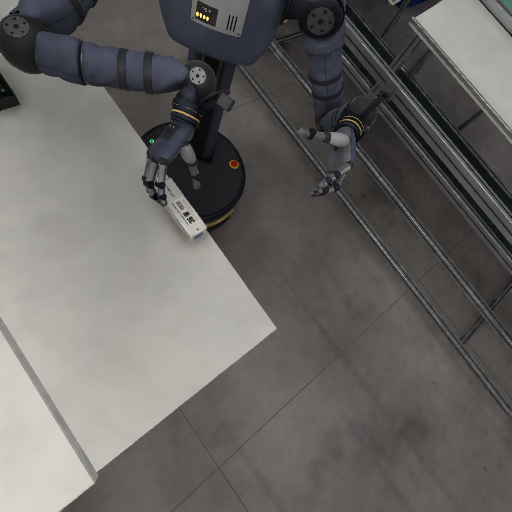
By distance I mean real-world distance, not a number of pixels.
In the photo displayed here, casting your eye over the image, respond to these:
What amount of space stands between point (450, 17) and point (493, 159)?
1.79m

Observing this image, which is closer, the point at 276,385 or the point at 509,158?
the point at 276,385

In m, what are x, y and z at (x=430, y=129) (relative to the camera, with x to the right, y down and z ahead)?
(0.702, -0.509, 1.380)

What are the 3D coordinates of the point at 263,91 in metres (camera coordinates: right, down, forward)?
(0.045, -0.991, 2.068)

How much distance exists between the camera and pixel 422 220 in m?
2.24

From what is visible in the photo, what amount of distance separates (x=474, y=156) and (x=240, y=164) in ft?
4.28

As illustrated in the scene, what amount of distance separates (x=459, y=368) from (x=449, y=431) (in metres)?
0.35

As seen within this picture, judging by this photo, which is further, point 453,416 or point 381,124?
point 381,124

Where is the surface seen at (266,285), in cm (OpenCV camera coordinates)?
(5.5, 15.4, 178.6)

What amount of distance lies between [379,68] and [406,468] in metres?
1.85

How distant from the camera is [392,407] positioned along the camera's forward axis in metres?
1.76

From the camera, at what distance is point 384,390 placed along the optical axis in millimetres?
1783

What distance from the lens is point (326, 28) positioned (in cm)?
79.2

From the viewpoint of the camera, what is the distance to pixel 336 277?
191.9 cm

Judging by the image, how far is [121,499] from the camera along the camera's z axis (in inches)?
52.38

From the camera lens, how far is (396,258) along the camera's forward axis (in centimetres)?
208.0

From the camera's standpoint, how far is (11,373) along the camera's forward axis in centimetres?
27.3

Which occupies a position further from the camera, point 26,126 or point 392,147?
point 392,147

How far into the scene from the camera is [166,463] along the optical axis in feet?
4.63

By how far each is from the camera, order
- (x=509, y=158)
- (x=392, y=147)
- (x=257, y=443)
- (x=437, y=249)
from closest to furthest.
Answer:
(x=257, y=443), (x=437, y=249), (x=392, y=147), (x=509, y=158)

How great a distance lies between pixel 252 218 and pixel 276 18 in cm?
114.8

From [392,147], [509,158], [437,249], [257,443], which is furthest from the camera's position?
[509,158]

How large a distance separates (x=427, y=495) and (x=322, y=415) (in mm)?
651
